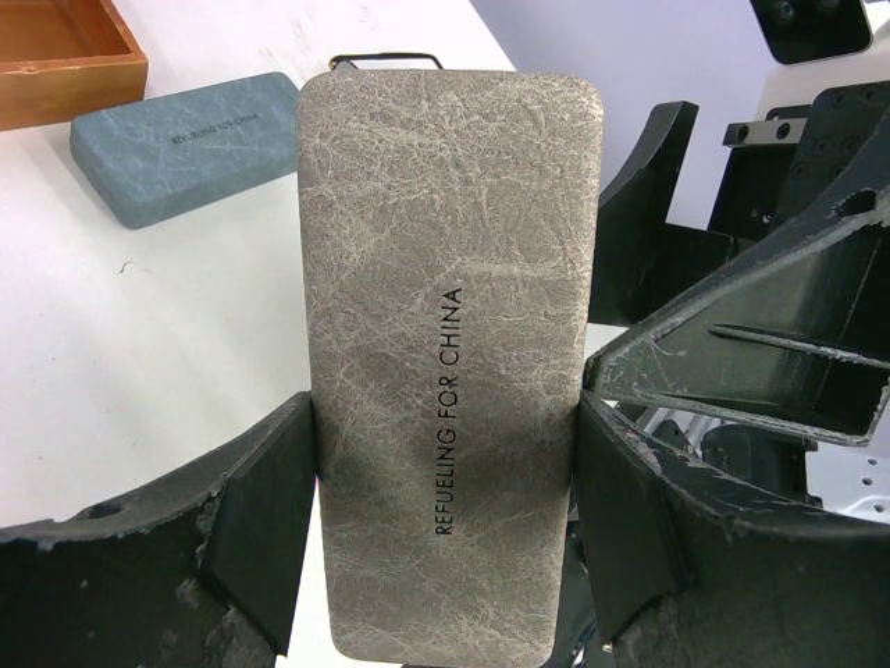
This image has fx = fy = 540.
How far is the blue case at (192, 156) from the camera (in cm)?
34.7
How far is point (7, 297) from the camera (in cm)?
29.5
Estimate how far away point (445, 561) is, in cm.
13.3
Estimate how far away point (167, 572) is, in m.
0.063
